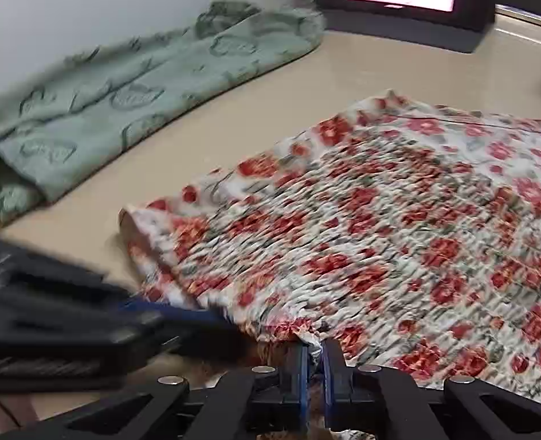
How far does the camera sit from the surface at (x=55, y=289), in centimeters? about 16.3 centimeters
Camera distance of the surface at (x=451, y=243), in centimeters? about 22.3 centimeters
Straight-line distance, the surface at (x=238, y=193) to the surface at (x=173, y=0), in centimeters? about 42.1 centimeters
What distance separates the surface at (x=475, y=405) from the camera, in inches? about 2.7 inches
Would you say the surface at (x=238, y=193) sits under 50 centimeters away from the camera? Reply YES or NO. YES
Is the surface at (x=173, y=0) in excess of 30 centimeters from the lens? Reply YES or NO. YES
